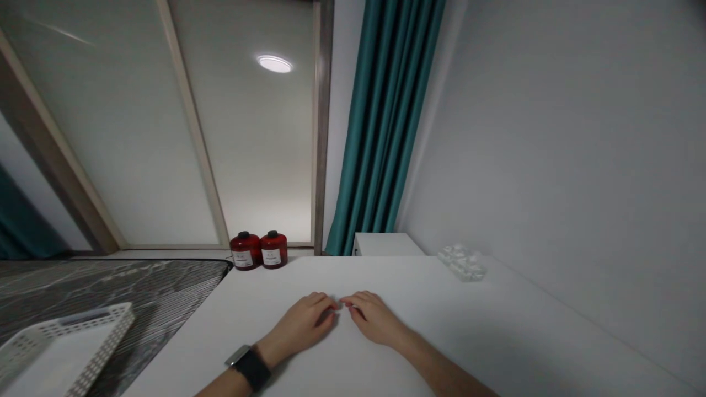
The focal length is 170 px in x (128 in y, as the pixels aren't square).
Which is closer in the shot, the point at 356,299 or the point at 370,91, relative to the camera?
the point at 356,299

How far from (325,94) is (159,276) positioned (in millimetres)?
1421

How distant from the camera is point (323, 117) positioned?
3.502 ft

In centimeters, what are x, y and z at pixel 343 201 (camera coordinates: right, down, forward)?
(-6.5, 0.5, 126.2)

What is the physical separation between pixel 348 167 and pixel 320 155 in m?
0.24

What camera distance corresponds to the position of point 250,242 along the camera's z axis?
1.657ft

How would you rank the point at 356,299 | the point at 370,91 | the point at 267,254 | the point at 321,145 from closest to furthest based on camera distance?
the point at 356,299
the point at 267,254
the point at 370,91
the point at 321,145

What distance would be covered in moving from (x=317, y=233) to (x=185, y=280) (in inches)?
35.67

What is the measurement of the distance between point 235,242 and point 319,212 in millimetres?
943

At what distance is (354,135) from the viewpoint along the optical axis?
102.7 centimetres

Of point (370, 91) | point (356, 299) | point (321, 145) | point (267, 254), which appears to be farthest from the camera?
point (321, 145)

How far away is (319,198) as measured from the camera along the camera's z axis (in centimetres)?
136.4

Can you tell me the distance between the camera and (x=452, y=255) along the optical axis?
610 millimetres

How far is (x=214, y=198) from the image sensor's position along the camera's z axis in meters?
1.45

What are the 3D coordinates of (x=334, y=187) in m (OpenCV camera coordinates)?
(-0.152, -0.156, 1.469)

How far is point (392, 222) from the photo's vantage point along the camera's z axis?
4.541 ft

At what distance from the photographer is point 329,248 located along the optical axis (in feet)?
5.01

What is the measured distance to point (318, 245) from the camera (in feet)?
5.35

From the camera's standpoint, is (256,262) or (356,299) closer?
(356,299)

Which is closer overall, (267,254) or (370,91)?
(267,254)

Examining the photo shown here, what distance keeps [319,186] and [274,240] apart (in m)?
0.86

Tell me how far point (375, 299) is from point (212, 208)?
1.69m

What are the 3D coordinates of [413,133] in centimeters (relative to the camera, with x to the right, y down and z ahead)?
(36.3, -54.3, 103.9)
